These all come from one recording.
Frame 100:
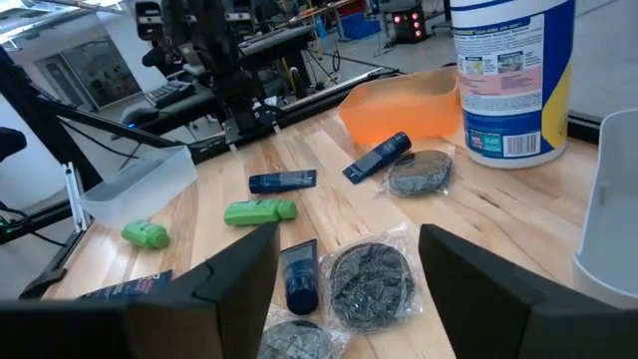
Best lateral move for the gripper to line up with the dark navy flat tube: left.
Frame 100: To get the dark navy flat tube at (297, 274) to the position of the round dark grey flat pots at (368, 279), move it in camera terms 6.5 centimeters right, 0.2 centimeters down and 1.0 centimeters back.
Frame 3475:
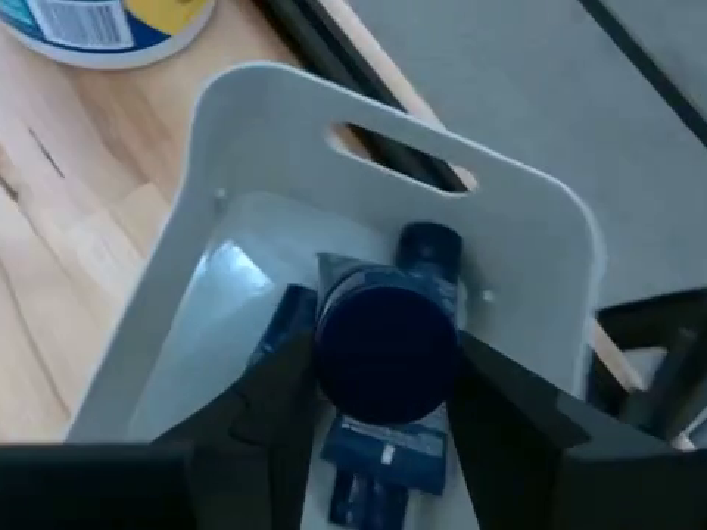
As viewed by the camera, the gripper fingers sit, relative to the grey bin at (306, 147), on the right.
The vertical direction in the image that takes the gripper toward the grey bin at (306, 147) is up.
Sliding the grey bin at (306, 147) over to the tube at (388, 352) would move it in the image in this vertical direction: down.
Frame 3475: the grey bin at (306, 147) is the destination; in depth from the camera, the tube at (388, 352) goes farther
